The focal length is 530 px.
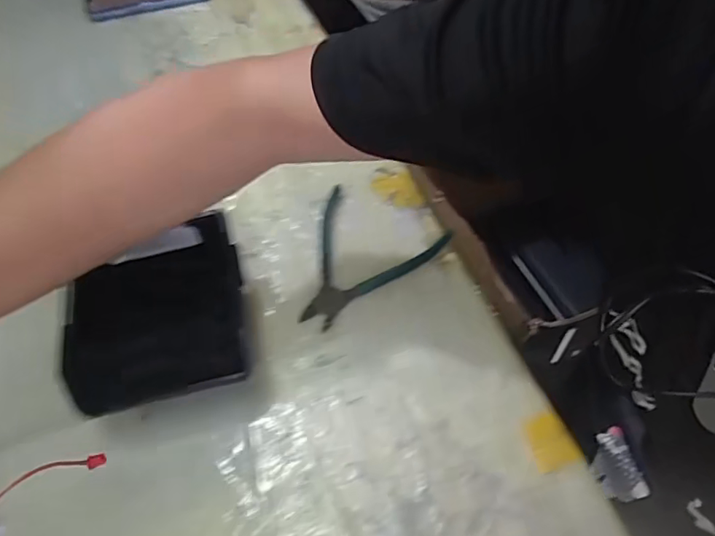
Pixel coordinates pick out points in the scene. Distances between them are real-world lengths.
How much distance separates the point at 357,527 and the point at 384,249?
0.731ft

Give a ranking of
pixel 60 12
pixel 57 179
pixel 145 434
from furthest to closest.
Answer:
pixel 60 12
pixel 145 434
pixel 57 179

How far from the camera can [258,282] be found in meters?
0.448

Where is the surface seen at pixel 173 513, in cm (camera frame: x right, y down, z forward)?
(-12.1, 16.1, 34.7)

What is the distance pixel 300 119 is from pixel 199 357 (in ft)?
0.554

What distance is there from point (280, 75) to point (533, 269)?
0.809 metres

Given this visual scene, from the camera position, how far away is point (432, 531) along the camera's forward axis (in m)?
0.337

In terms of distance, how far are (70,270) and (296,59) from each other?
0.591ft

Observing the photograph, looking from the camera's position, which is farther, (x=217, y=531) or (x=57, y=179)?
(x=217, y=531)

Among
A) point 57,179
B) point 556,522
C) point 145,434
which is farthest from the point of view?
point 145,434

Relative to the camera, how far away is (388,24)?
0.962 feet

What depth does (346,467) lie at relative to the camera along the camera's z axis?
14.17 inches

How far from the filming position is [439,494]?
350mm

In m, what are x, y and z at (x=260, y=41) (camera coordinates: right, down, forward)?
(-0.119, -0.278, 0.651)

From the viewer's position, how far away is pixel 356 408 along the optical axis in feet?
1.258

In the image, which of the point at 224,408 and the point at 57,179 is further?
the point at 224,408

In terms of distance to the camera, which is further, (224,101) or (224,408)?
(224,408)

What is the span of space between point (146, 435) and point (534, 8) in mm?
354

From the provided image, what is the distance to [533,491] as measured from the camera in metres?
0.349

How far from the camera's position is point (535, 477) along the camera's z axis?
1.162 feet

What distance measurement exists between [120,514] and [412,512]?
0.623 ft

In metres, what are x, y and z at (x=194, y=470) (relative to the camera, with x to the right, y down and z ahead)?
(-0.112, 0.139, 0.364)

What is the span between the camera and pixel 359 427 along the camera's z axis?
37.6cm
